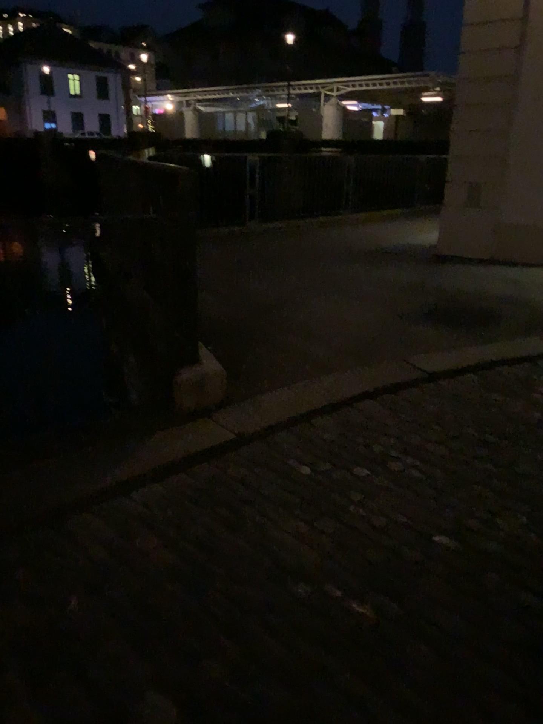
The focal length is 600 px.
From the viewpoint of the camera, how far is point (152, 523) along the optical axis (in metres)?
2.28

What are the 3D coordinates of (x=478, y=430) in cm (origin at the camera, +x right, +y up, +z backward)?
(104, -38, -299)

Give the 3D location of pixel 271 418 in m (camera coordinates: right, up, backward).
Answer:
(0.01, -0.34, -3.13)

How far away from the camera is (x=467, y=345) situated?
13.7 feet

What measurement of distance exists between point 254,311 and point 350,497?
2.62 meters

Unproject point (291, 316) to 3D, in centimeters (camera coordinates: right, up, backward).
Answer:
(16, 29, -471)

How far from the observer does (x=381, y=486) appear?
252 centimetres

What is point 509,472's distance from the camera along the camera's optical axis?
258 cm

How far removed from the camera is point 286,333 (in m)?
4.32

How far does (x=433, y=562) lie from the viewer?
2021 mm

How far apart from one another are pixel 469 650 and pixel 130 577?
1.07m

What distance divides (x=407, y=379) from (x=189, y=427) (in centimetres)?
140

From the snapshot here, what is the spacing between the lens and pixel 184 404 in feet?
10.4

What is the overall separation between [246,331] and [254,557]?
8.08 ft

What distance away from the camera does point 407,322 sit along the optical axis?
4629 mm

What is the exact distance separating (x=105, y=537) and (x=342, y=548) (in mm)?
865

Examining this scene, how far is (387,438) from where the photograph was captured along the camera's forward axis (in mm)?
2928
